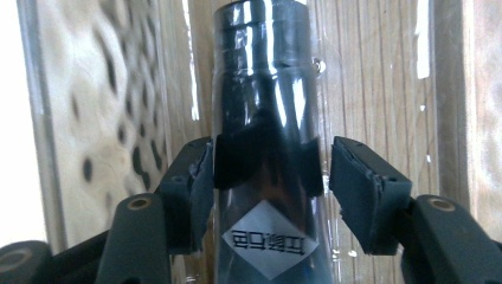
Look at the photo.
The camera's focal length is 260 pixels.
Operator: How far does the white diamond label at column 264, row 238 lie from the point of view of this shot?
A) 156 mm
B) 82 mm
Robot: B) 82 mm
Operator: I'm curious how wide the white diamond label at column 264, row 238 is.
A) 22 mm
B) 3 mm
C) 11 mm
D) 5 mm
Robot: A) 22 mm
